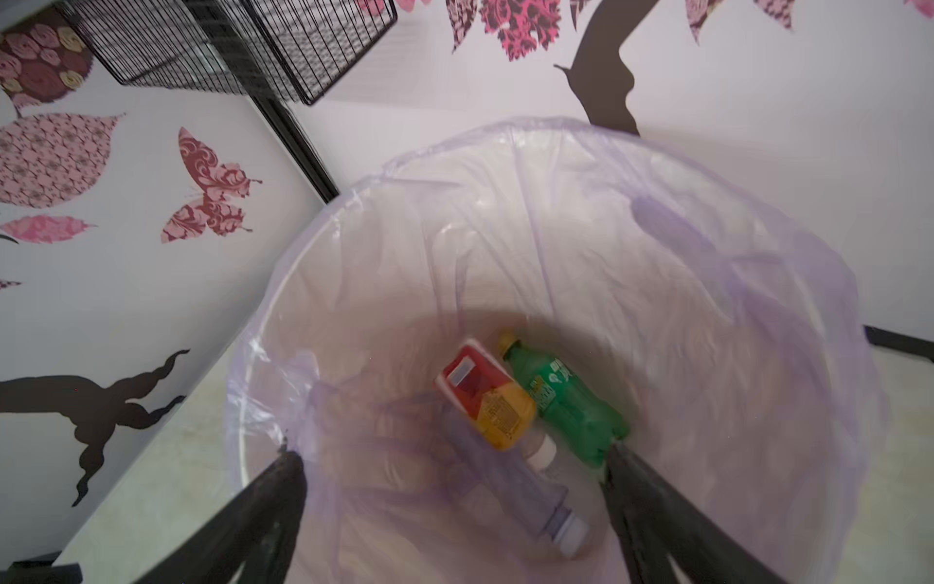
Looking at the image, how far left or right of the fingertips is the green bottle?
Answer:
right: 12.6 cm
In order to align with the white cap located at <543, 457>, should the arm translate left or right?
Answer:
right
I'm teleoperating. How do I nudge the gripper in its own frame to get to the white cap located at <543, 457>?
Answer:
right: 9.9 cm, down: 23.2 cm, forward: 17.0 cm
